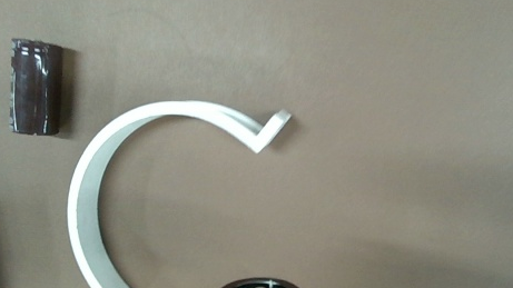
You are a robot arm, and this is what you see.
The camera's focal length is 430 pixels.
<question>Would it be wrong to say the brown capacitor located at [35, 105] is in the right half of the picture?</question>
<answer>yes</answer>
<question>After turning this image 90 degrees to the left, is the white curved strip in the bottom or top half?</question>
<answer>bottom</answer>
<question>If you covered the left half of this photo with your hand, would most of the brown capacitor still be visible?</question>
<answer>no</answer>
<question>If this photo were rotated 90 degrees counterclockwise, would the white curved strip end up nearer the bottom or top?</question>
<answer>bottom</answer>
